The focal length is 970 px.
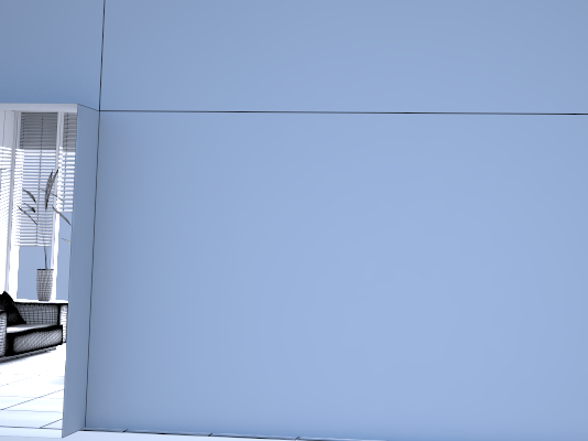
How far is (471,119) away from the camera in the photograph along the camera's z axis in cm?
653

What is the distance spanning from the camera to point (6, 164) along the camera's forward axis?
13795mm

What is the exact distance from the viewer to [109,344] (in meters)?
7.02

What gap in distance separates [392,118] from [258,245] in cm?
128

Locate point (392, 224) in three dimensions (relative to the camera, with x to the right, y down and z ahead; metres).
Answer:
(0.67, 0.03, 6.62)

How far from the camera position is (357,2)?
6.71m

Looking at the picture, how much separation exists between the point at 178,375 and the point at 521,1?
3497 millimetres

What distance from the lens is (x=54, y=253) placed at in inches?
543

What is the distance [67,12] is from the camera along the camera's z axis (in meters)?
7.16

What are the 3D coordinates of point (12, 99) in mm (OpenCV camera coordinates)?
(-2024, -877, 7222)

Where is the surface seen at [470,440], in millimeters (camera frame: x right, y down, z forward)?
(1178, 1465, 6475)

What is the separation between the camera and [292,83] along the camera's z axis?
6.80 m

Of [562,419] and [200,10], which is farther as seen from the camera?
[200,10]

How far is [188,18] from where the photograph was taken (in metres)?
6.97

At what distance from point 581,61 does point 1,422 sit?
188 inches

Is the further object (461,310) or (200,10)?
(200,10)

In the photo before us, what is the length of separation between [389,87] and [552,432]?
2562 mm

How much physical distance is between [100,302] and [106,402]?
0.69 m

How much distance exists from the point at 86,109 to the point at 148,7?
2.85 ft

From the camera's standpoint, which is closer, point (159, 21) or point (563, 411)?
point (563, 411)

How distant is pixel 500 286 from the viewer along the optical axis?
6.46m
